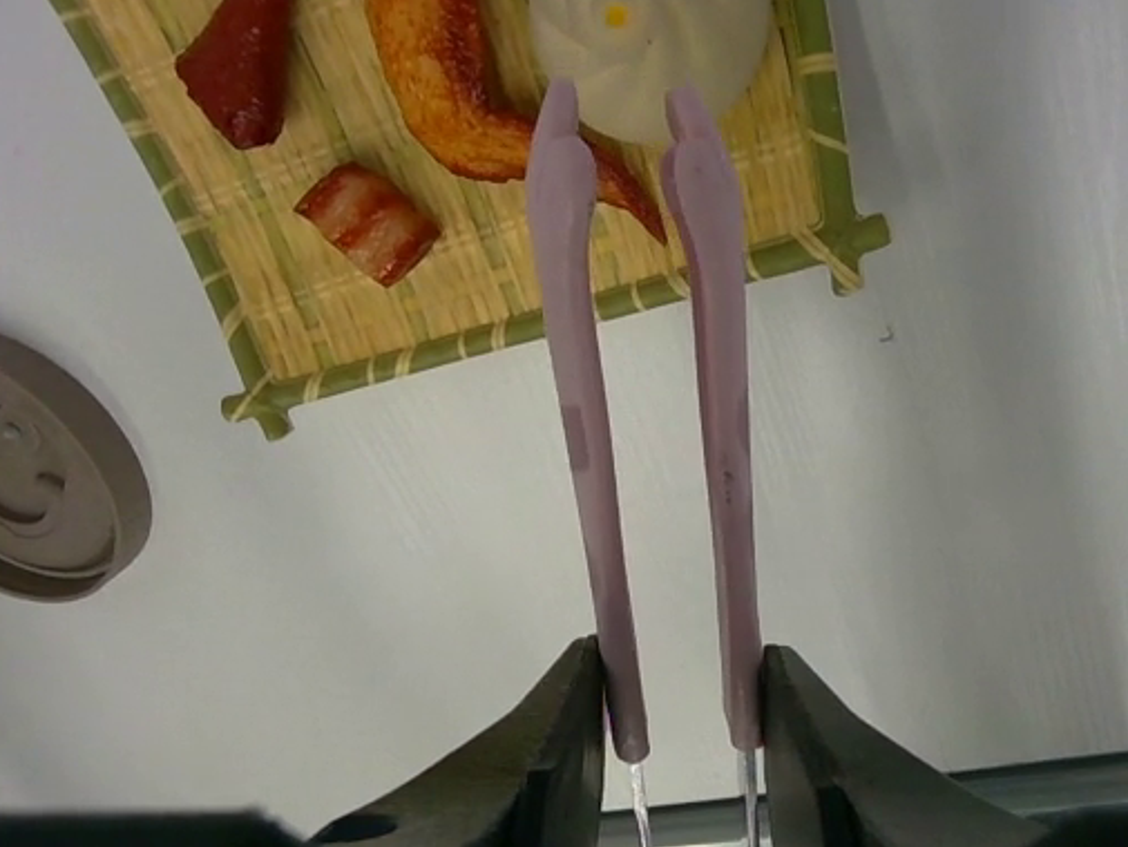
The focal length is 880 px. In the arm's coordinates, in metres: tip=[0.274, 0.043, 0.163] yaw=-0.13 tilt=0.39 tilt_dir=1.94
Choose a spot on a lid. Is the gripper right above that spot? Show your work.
Lid: at (56, 477)
Going straight down, the gripper lands at: (779, 364)
Error right in the picture ≈ -0.288 m
Error up in the picture ≈ -0.059 m
Picture right, in the arm's axes = (cos(yaw), sin(yaw)) = (cos(-0.13), sin(-0.13)) = (0.992, -0.130)
Picture up, in the arm's axes = (-sin(yaw), cos(yaw)) = (0.130, 0.992)
Move = error right × picture right + error up × picture up = -0.288 × (0.992, -0.130) + (-0.059) × (0.130, 0.992) = (-0.293, -0.021) m
Goal = tip + move = (0.274, 0.043) + (-0.293, -0.021) = (-0.019, 0.022) m
Length of the move = √((-0.293)² + (-0.021)²) = 0.294 m
Lined up (within 0.02 m)? 0.294 ≥ 0.02, so no
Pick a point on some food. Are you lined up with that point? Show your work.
Food: at (360, 211)
Going straight down, the gripper lands at: (779, 364)
Error right in the picture ≈ -0.120 m
Error up in the picture ≈ 0.049 m
Picture right, in the arm's axes = (cos(yaw), sin(yaw)) = (cos(-0.13), sin(-0.13)) = (0.992, -0.130)
Picture up, in the arm's axes = (-sin(yaw), cos(yaw)) = (0.130, 0.992)
Move = error right × picture right + error up × picture up = -0.120 × (0.992, -0.130) + 0.049 × (0.130, 0.992) = (-0.113, 0.064) m
Goal = tip + move = (0.274, 0.043) + (-0.113, 0.064) = (0.161, 0.107) m
Length of the move = √((-0.113)² + 0.064²) = 0.130 m
Lined up (within 0.02 m)? 0.130 ≥ 0.02, so no
